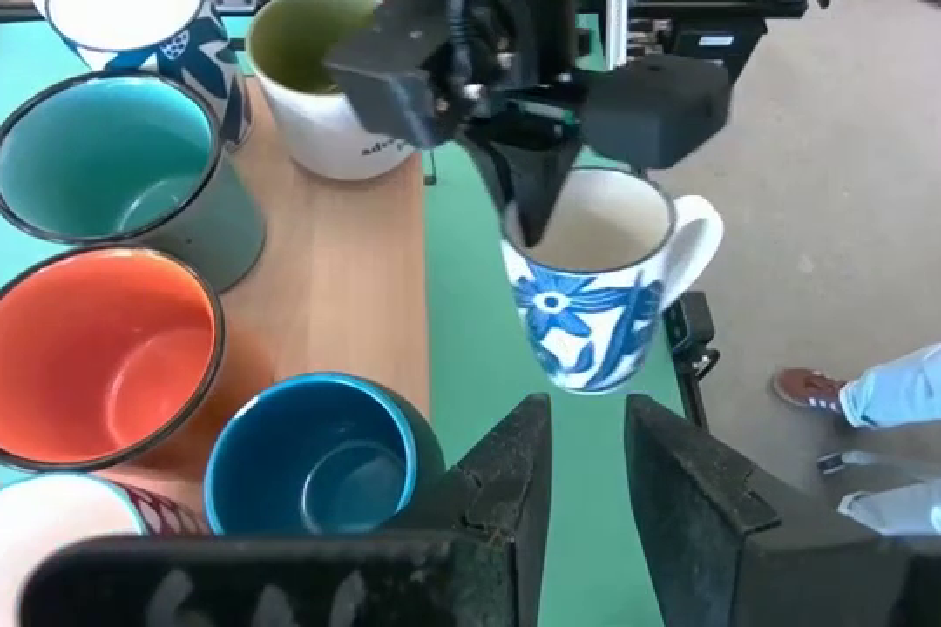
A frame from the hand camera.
**Question:** Should a stitched panorama frame go on the right or left edge to reveal more space on the red-and-white patterned mug at [63, 507]'s side of the gripper?
**Answer:** left

**Question:** Where, right or left, would the red-and-white patterned mug at [63, 507] be in a top-bottom flipped copy of the picture?
**Answer:** left

**Question:** To close the sideways distance to the flowered mug at [155, 35], should the arm shift right or left as seen by the wrist camera?
**Answer:** left

**Question:** Splitting the photo down the middle, which half would be wrong to throw away if the flowered mug at [155, 35] is needed, left or right?
**Answer:** left

